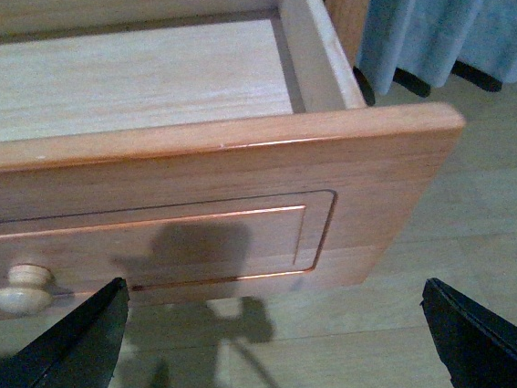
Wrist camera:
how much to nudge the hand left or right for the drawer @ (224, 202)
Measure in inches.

0.6 in left

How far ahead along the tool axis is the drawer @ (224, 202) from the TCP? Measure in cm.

4.4 cm

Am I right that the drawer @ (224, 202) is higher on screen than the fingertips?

yes

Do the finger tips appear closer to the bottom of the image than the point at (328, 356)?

no

